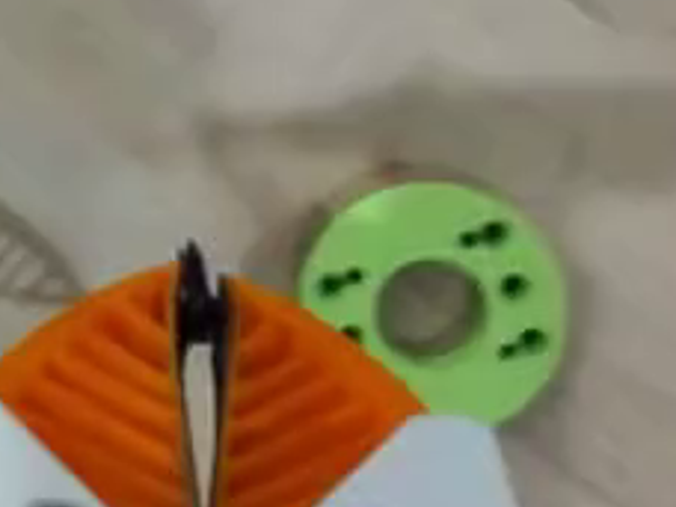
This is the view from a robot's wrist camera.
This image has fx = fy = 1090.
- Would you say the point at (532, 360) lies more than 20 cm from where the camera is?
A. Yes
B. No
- A.
